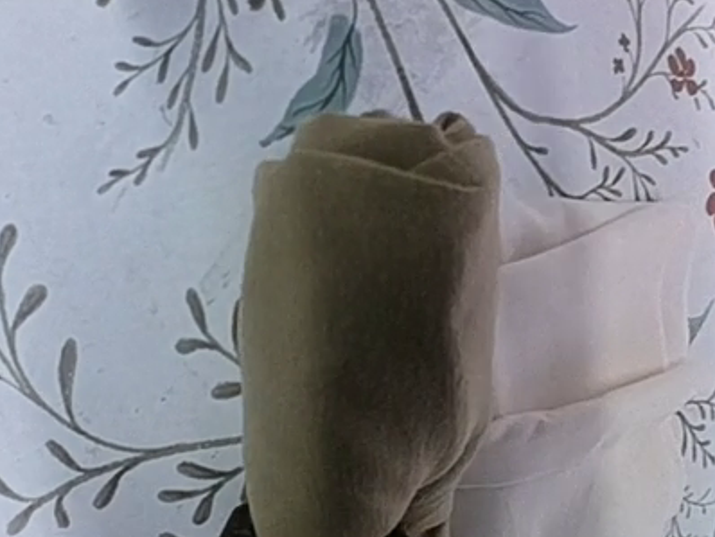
(1) Please report the distance between the lens and point (653, 442).
Solution: Around 5.5 inches
(2) distance from camera to point (527, 223)?
Solution: Around 4.6 inches
(3) What is the depth value of point (166, 63)?
Solution: Around 3.5 inches
(4) Point (153, 397) farther than point (297, 431) by?
Solution: Around 0.9 inches
